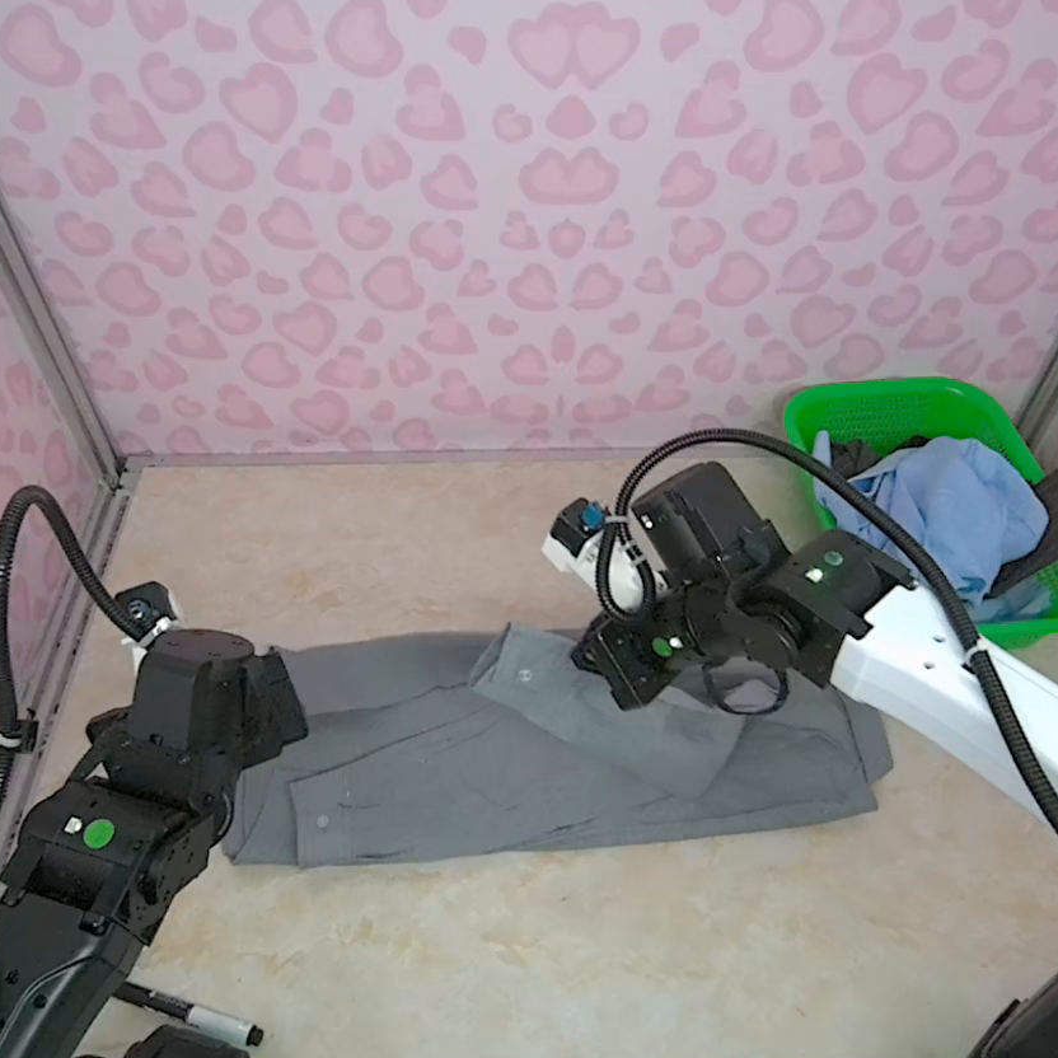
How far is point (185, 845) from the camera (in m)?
0.51
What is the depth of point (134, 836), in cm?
48.8
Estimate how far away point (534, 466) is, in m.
1.22
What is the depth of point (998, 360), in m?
1.16
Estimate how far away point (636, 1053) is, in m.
0.80
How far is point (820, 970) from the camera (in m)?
0.83
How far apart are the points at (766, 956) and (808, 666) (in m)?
0.41
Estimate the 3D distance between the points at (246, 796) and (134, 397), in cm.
54.5
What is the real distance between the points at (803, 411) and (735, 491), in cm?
61.6
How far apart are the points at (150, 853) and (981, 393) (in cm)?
108.4
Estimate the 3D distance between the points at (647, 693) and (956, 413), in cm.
71.9
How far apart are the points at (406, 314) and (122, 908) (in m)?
0.78
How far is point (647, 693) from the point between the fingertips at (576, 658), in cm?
10.9
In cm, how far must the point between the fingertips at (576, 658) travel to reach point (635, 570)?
12.7
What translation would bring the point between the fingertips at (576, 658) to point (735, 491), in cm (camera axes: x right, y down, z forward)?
8.9, -12.8, -17.4
